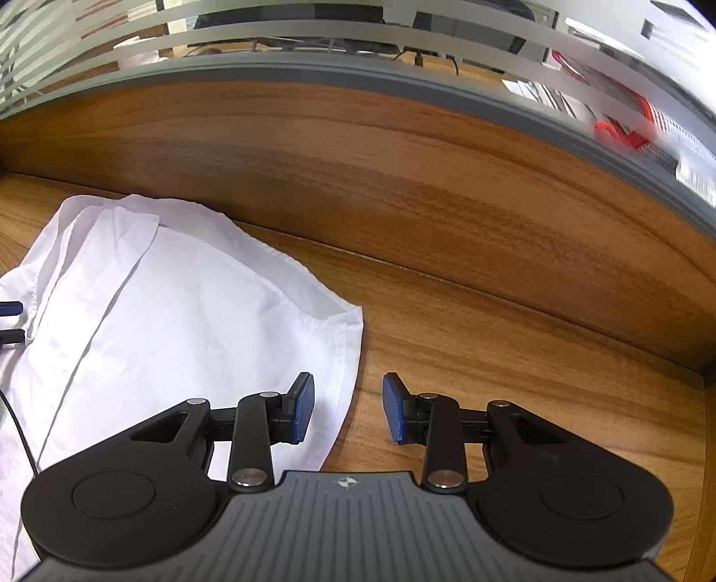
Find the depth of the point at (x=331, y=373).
about 17.8 cm
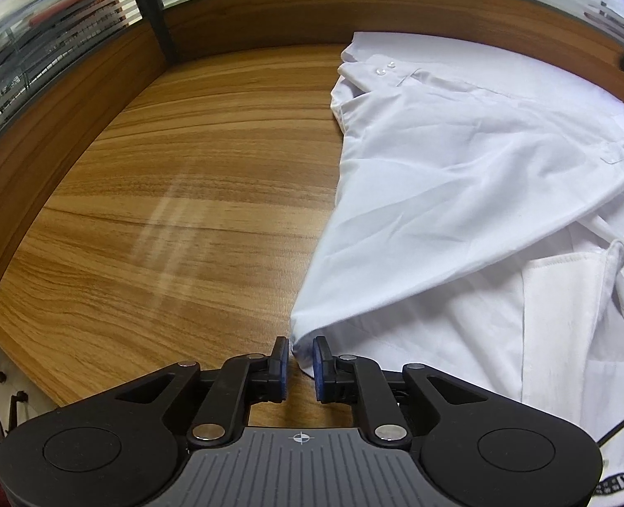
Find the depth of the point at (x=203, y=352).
about 18.0 cm
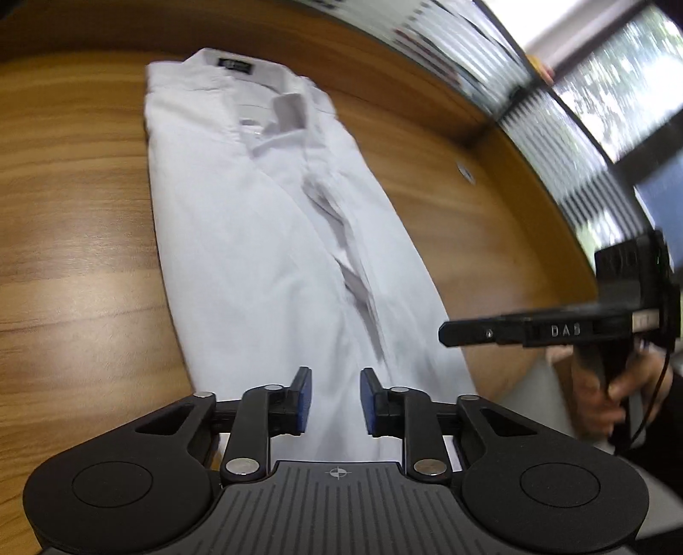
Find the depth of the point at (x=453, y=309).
about 39.0 cm
